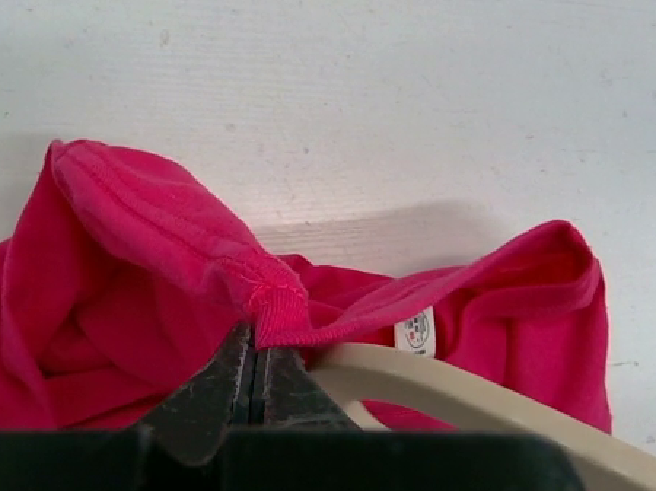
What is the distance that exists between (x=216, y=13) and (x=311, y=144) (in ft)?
0.270

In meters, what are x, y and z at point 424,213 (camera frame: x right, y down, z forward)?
(0.054, -0.018, 0.325)

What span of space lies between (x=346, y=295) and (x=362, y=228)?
0.174 ft

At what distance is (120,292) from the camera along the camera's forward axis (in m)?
0.228

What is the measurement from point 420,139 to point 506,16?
101mm

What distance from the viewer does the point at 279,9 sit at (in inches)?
12.06

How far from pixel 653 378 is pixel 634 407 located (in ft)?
0.078

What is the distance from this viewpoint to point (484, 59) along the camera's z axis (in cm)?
35.1

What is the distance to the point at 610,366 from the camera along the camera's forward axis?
36.0 cm

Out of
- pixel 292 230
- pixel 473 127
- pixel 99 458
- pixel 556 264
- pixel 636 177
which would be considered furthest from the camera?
pixel 636 177

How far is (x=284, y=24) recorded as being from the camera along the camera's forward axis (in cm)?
30.7

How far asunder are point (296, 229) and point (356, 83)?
89 millimetres

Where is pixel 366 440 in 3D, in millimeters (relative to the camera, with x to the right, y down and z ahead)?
(2, 12, 34)

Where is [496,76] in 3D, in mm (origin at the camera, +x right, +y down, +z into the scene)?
(100, -100, 352)

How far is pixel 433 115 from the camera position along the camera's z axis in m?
0.334

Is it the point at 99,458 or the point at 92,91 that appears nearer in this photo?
the point at 99,458

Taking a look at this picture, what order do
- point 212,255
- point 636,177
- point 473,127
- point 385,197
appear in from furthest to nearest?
point 636,177 > point 473,127 > point 385,197 > point 212,255

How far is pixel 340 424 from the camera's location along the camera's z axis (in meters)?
0.082

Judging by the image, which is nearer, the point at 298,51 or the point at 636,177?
the point at 298,51

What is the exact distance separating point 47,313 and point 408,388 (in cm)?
16.0

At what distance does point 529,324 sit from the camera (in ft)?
0.912

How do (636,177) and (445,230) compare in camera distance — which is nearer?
(445,230)

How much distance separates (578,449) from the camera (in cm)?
11.5
